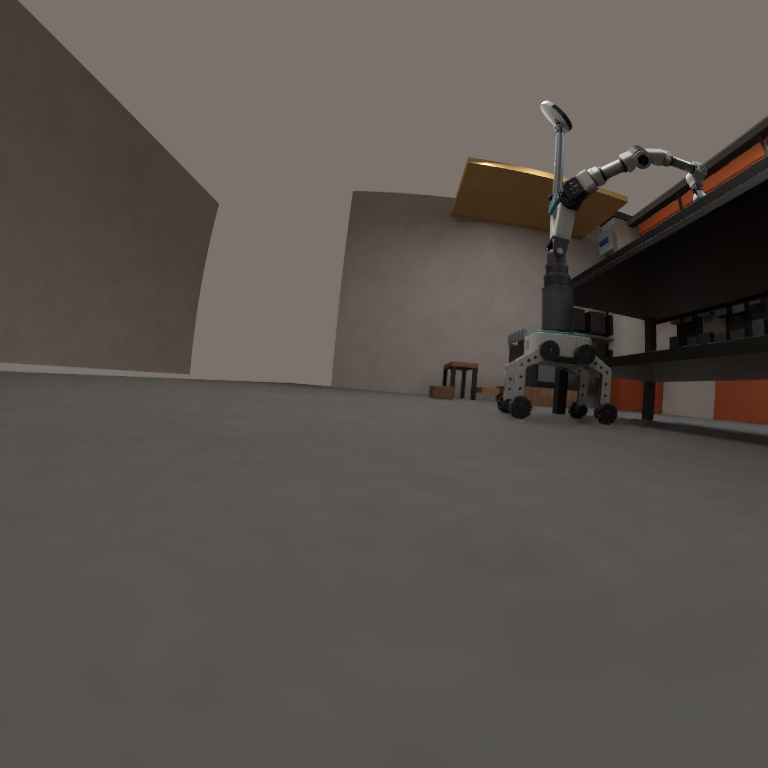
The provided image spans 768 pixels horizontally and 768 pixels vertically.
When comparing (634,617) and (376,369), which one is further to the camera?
(376,369)

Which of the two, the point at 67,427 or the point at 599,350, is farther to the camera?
the point at 599,350

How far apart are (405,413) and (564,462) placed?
2.577ft

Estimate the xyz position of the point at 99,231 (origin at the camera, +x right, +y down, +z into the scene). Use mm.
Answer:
(-3695, -1980, 3039)

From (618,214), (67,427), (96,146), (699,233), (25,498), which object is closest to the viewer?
(25,498)

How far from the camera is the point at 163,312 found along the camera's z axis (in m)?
4.83

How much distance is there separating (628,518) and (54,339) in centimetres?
474.2

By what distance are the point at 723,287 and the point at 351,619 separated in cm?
220.8

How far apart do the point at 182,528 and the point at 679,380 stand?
8.217 feet

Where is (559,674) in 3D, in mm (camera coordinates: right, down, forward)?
(59, 97, 74)

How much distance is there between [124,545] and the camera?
12.4 centimetres

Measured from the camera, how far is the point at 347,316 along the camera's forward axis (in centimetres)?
554.8

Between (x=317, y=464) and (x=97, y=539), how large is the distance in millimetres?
253

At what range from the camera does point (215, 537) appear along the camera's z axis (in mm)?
160

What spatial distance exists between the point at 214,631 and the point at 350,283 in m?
5.76

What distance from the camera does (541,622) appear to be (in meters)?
0.11

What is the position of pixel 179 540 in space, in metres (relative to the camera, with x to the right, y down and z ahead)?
(-0.109, 0.083, 0.147)

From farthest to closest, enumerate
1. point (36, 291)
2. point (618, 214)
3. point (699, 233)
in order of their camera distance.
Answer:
1. point (618, 214)
2. point (36, 291)
3. point (699, 233)

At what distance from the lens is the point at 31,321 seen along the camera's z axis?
2.25 meters

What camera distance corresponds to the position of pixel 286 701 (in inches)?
2.53

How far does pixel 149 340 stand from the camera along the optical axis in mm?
4553

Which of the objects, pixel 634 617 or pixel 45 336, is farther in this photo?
pixel 45 336

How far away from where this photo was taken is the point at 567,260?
5.42 m
